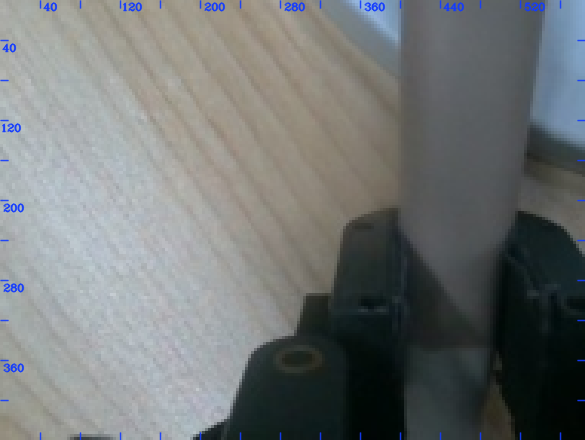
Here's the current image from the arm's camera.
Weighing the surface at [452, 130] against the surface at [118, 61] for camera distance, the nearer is the surface at [452, 130].
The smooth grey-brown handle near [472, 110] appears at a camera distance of 3 inches.
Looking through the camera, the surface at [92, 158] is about 5 inches away.
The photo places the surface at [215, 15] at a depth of 5 inches.
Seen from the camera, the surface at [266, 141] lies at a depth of 5 inches.
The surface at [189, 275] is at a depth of 5 inches.
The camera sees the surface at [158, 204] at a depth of 5 inches.
